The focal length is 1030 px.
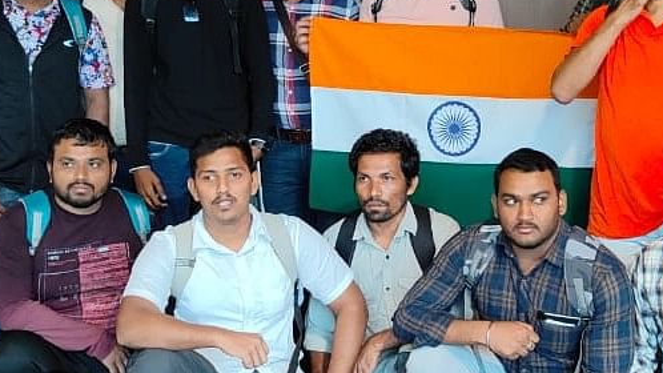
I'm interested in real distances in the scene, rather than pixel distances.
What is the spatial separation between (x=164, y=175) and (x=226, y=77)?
0.41m

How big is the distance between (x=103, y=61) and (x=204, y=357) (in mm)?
1225

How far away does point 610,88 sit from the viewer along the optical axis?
2.95 meters

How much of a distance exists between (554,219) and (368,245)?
0.65 meters

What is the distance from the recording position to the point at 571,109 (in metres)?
3.61

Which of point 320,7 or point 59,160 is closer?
point 59,160

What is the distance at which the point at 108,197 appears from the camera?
3.23 m

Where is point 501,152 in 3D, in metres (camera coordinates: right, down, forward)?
(0.60, -0.12, 3.66)

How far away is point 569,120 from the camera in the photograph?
3.62m

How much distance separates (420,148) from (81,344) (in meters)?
1.39

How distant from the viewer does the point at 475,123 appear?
144 inches

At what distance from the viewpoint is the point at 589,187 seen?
142 inches

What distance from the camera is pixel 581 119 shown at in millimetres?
3611

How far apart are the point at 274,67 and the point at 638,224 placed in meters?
1.43

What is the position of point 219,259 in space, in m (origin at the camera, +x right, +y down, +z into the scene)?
(-0.32, 0.21, 2.93)

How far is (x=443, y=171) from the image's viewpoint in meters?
3.69

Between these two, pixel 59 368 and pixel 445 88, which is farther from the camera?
pixel 445 88

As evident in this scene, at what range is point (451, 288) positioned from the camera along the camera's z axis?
2.90 metres

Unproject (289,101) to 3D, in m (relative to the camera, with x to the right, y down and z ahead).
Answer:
(-0.15, -0.30, 3.72)

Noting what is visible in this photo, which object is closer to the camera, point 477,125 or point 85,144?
point 85,144

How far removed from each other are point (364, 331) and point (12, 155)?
4.51ft
